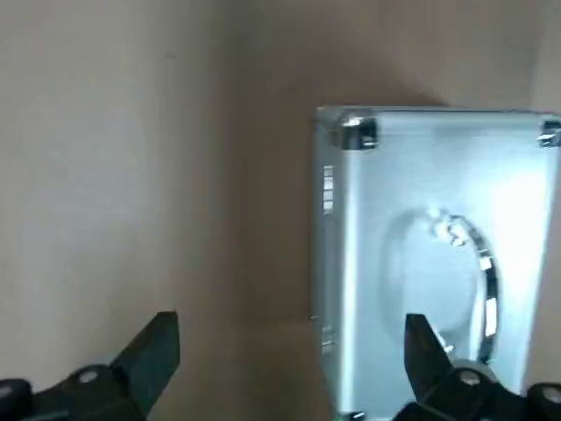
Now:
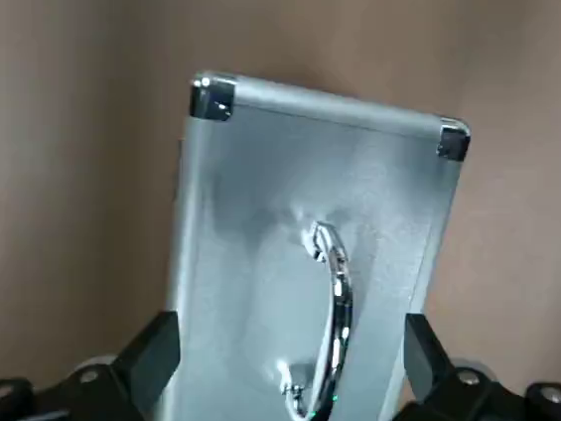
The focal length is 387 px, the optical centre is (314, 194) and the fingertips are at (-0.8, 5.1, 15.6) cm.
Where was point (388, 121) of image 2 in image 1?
[497, 125]
